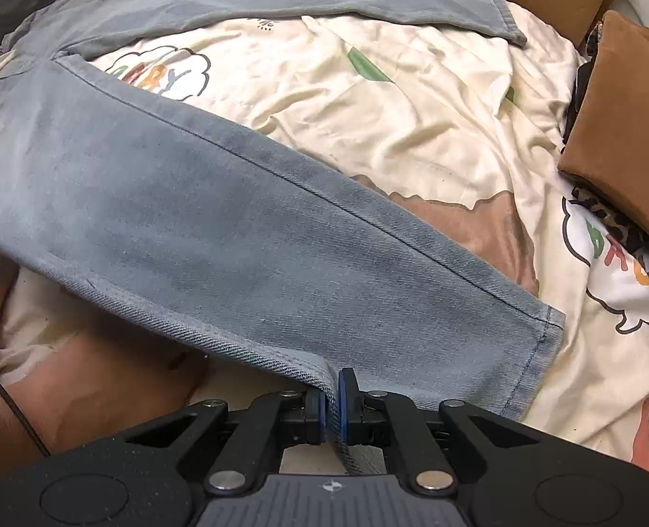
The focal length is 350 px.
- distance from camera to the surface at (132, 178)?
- 257 mm
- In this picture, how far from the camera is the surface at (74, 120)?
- 285 mm
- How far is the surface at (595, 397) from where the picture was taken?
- 198 mm
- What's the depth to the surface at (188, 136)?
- 265 mm
